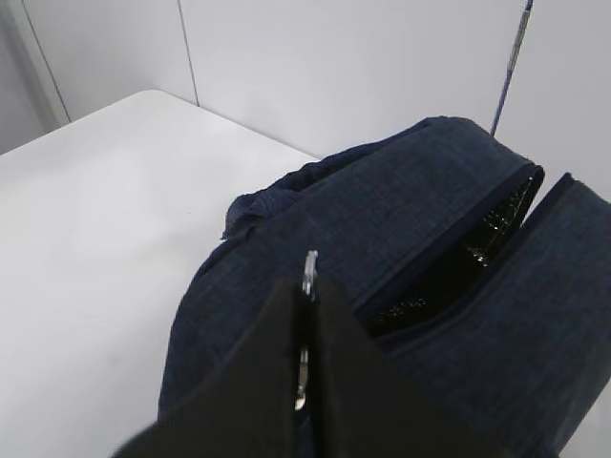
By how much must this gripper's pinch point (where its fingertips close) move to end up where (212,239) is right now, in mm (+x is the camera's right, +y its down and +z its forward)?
(-96, 3, 357)

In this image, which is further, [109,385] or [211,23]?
[211,23]

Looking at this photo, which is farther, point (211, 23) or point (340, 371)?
point (211, 23)

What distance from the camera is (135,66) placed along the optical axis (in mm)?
706

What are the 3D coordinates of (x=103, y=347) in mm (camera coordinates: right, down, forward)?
(-168, 112, 388)

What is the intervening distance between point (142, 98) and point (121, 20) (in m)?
0.110

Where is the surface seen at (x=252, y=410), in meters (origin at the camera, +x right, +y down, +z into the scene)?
(-0.008, 0.028, 0.066)

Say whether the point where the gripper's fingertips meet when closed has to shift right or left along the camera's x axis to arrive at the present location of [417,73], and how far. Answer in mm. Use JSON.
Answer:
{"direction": "right", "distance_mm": 100}

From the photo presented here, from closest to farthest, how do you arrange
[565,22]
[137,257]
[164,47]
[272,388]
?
1. [272,388]
2. [565,22]
3. [137,257]
4. [164,47]

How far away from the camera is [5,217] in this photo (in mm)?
517

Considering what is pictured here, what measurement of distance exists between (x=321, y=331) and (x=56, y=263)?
0.447 meters

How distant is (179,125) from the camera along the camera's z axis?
0.650m

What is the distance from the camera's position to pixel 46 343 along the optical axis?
0.393 metres

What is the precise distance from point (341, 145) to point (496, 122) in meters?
0.182

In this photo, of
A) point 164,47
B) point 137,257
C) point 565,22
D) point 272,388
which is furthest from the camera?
point 164,47

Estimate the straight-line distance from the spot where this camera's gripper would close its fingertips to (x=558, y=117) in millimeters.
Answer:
328

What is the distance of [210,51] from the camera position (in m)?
0.583

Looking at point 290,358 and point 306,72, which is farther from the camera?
point 306,72

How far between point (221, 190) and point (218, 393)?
0.479 m

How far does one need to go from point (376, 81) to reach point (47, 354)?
1.233ft

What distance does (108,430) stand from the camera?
0.337 meters

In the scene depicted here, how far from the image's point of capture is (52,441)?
1.093 ft

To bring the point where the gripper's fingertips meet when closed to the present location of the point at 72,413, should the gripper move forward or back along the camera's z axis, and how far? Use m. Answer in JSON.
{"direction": "forward", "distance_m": 0.227}

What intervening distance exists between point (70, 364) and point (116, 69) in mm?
511

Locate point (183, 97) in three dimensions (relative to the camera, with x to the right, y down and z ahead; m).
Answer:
(-0.180, -0.167, 0.684)

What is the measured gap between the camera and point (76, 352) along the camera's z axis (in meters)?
0.386

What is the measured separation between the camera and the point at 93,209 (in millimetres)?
521
